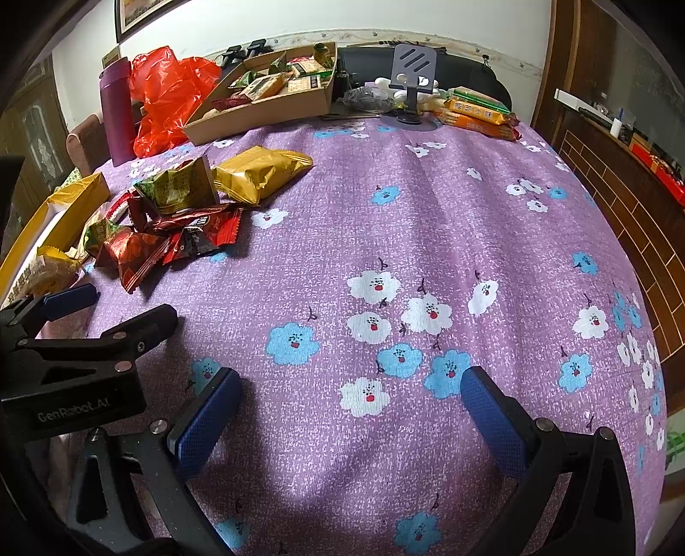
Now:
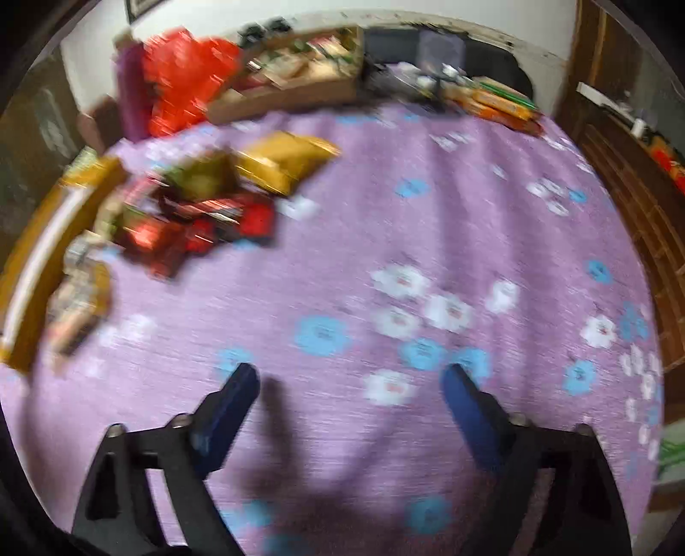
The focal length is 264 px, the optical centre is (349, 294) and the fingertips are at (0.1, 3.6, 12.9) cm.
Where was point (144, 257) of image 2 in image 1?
[121, 270]
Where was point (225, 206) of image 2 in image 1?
[200, 219]
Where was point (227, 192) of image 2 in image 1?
[202, 206]
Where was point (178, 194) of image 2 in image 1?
[155, 209]
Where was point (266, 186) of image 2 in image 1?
[240, 199]
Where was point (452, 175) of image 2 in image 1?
[427, 181]
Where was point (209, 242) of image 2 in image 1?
[184, 254]
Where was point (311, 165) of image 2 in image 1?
[285, 177]
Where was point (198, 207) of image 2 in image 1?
[174, 220]
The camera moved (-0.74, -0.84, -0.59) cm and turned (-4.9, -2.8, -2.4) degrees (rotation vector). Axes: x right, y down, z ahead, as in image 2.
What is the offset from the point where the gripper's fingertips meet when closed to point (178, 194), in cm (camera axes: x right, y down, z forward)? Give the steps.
In image 1: (155, 209)
Lens distortion: too large to triangulate
Depth ≈ 15.8 cm
Right of the camera ≈ -12.9 cm
Down from the camera ≈ -7.5 cm
Offset = (right, down, depth) - fingertips = (-12.9, -7.5, 15.8) - (0.1, 3.6, 12.9) = (-13.0, -11.1, 2.9) cm
Would the fingertips close on that exact spot? no
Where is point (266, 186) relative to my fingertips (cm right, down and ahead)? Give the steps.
In image 1: (240, 199)
Lens distortion: noticeable, but triangulation still works here
Corrected for the turn = (240, 199) rotated by (4.9, 2.8, 2.4) degrees = (256, 170)
Parallax in y = 170 - 186 = -16 px
Pixels from centre = 170 - 294 = -124 px
Depth = (focal length · move down - pixels from centre · move ahead) / parallax = (264 · (-0.84) - (-124) · (-0.59)) / (-16) = (-221.76 - 73.16) / (-16) = -294.92 / (-16) = 18.4 cm
Right of the camera ≈ -6.4 cm
Down from the camera ≈ -8.3 cm
Offset = (right, down, depth) - fingertips = (-6.4, -8.3, 18.4) - (0.1, 3.6, 12.9) = (-6.5, -11.9, 5.5) cm
Would the fingertips close on that exact spot? no
